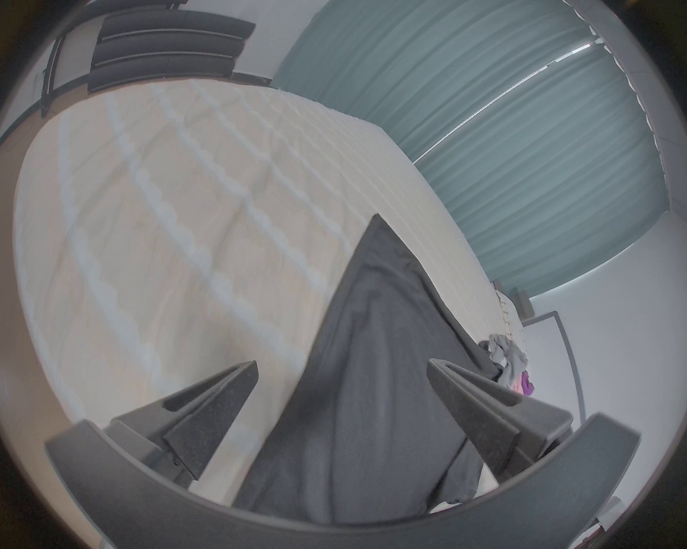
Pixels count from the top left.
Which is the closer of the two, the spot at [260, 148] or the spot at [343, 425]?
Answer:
spot at [343, 425]
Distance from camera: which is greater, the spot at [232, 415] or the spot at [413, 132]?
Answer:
spot at [413, 132]
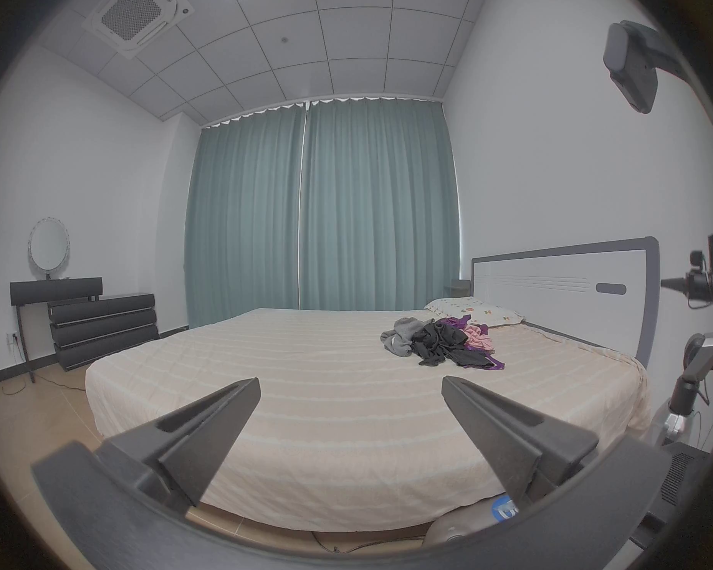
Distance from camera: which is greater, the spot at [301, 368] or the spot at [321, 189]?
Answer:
spot at [321, 189]
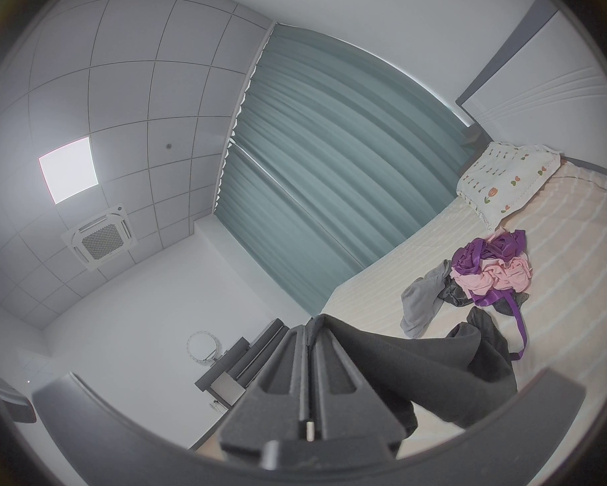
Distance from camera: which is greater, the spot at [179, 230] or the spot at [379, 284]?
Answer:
spot at [179, 230]
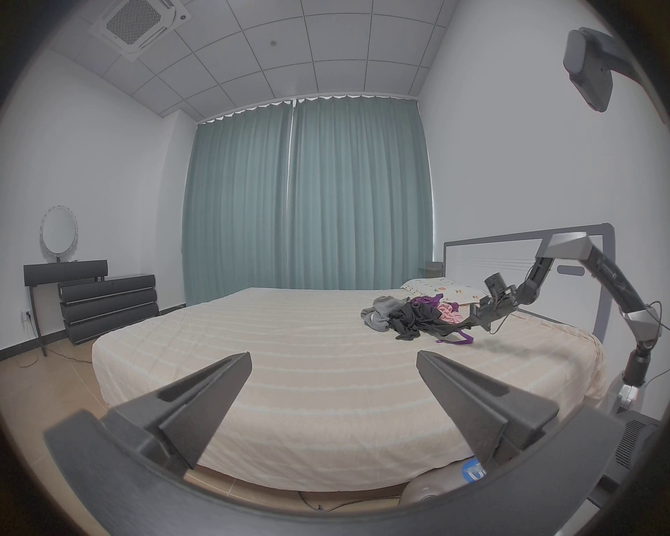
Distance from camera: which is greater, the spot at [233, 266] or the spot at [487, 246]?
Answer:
spot at [233, 266]
